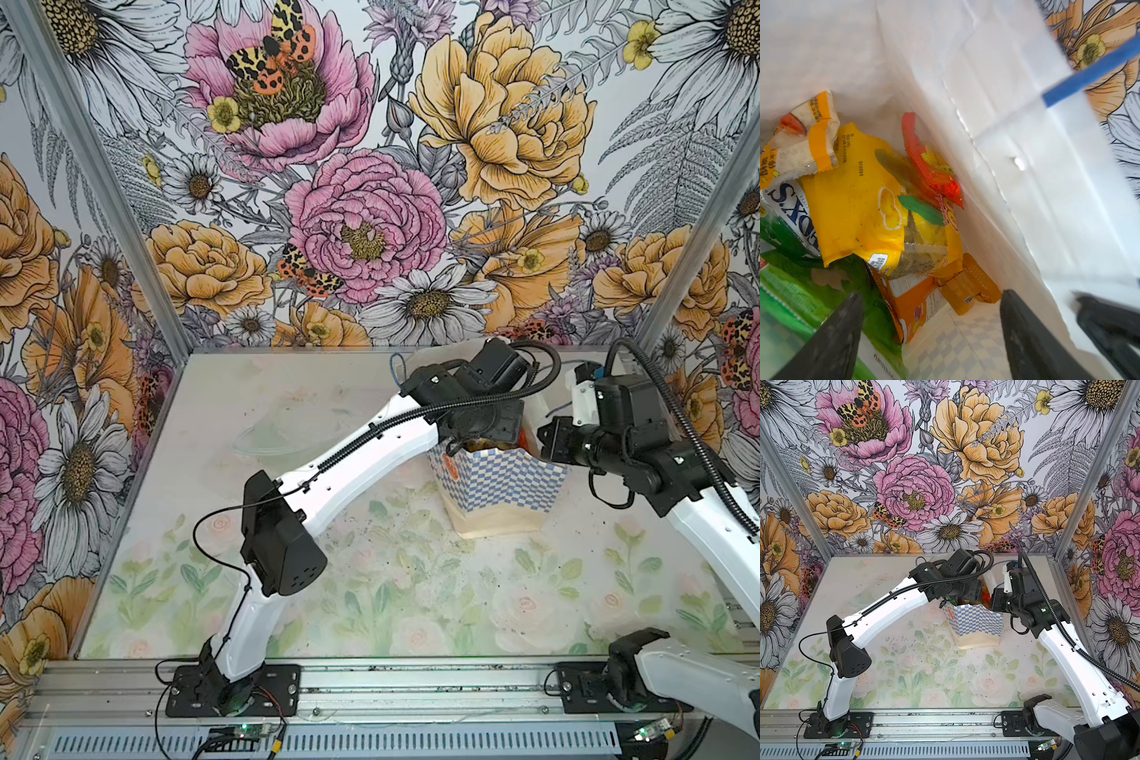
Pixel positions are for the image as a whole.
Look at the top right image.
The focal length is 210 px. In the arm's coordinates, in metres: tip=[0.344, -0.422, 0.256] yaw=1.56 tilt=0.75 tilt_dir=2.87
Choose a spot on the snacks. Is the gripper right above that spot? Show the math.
Snacks: pixel (854, 203)
Where the gripper would land: (905, 275)
Offset right in the image ≈ -0.044 m
Offset up in the image ≈ 0.053 m
Image right, in the arm's axes = (cos(yaw), sin(yaw)) = (cos(1.56), sin(1.56)) = (0.011, 1.000)
Image up, in the arm's axes = (-sin(yaw), cos(yaw)) = (-1.000, 0.011)
Move = offset right × image right + offset up × image up = -0.044 × (0.011, 1.000) + 0.053 × (-1.000, 0.011) = (-0.053, -0.043) m
Target = tip + move = (0.344, -0.422) + (-0.053, -0.043) = (0.291, -0.465) m
Length of the move = √((-0.053)² + (-0.043)²) = 0.068 m
Lined up (within 0.02 m)? 0.068 ≥ 0.02, so no
